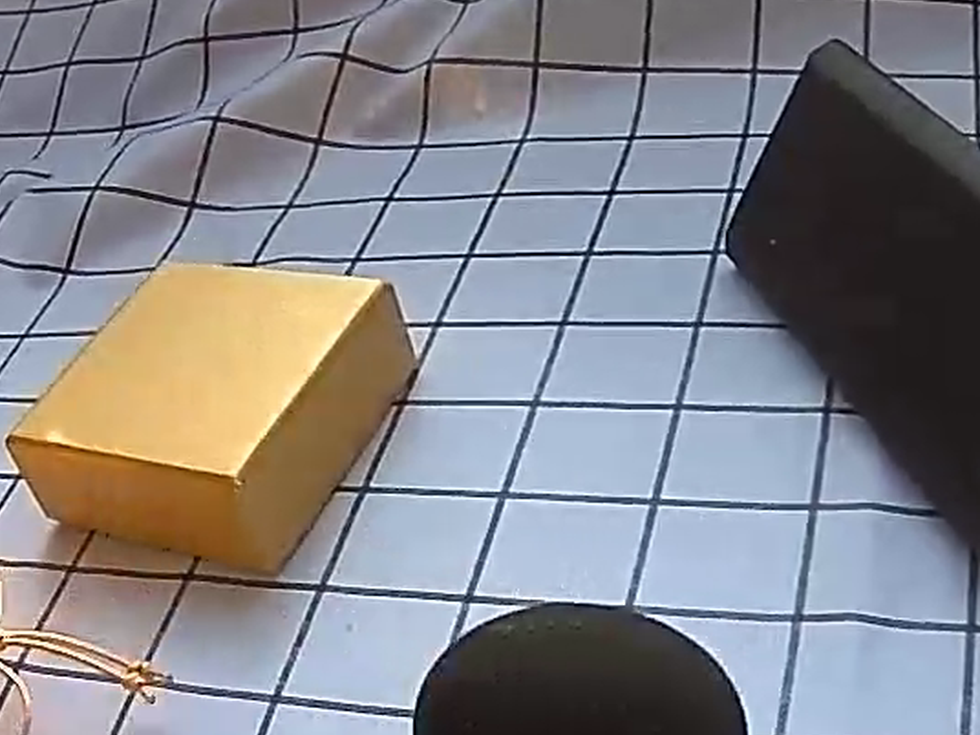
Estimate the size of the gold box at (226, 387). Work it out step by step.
Real size ≈ 9.6 cm
Endpoints: (117, 538), (310, 273)
Apparent size = √((310 − 117)² + (538 − 273)²) = 328 px
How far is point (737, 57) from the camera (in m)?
0.497
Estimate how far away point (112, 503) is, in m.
0.370
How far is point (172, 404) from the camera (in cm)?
36.5
